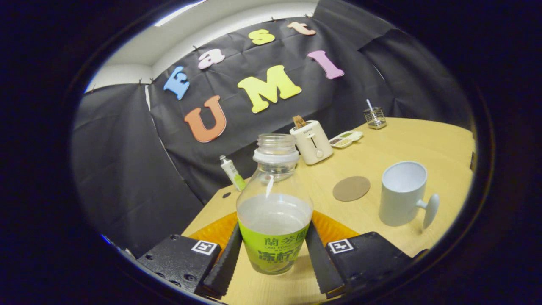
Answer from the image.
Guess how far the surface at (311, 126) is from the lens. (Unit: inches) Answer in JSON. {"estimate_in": 18.1}
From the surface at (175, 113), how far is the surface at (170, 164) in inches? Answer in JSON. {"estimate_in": 15.8}
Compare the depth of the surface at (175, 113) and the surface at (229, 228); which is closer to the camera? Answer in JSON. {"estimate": "surface at (229, 228)"}
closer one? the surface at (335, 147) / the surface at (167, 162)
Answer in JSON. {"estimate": "surface at (335, 147)"}
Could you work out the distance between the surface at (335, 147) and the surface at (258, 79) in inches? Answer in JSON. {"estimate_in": 24.3}
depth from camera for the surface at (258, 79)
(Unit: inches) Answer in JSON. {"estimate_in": 27.3}
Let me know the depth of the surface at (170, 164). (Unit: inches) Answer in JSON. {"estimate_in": 26.4}
